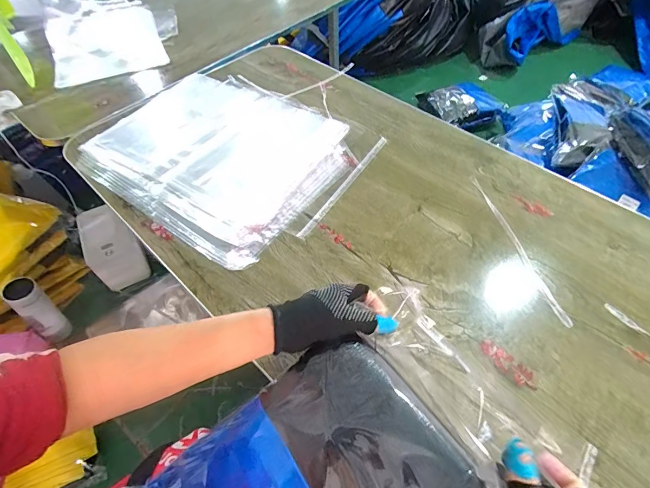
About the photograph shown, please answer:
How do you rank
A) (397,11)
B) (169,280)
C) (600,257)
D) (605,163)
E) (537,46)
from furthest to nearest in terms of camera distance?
(537,46) > (397,11) > (169,280) > (605,163) > (600,257)

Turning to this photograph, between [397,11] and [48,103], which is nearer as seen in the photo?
[48,103]

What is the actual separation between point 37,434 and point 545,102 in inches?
64.97

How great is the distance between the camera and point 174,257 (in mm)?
551

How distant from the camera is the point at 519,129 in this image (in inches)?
49.61

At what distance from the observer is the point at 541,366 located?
0.441 m

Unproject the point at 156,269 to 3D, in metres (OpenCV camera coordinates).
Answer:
(-0.484, 0.073, 1.026)

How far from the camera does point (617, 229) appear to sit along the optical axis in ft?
1.883

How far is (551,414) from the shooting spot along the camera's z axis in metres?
0.410

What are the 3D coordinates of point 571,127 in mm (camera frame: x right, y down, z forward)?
(644, -303, 930)

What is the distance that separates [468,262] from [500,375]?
0.540ft

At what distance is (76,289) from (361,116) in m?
0.894

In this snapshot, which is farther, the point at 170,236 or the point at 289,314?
the point at 170,236

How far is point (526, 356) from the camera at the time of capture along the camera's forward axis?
17.69 inches

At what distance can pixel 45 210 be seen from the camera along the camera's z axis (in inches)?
33.27

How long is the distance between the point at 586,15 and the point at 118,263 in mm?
2401

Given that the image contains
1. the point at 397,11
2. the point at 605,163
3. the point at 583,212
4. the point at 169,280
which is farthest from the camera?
the point at 397,11

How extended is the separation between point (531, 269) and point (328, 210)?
12.77 inches

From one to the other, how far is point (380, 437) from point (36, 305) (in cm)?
85.3

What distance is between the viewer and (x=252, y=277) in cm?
51.9

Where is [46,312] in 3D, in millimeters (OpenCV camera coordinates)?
(-661, 162, 847)

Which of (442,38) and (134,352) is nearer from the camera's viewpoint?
(134,352)

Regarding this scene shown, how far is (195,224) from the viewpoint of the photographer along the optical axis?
58.7 cm
